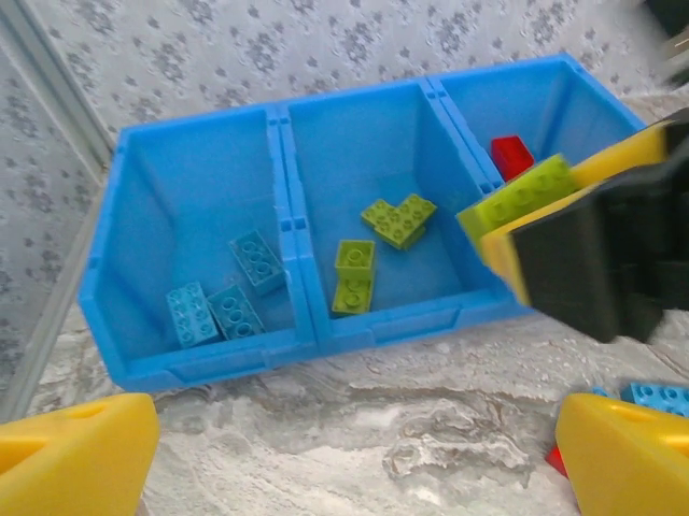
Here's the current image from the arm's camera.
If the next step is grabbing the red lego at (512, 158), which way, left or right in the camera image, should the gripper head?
right
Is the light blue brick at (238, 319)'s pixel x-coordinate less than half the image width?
yes
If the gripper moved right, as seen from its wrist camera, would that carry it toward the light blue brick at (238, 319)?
no
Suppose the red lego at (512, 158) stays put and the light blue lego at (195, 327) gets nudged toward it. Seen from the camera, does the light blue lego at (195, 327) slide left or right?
right
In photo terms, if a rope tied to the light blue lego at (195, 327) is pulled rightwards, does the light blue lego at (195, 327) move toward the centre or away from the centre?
toward the centre
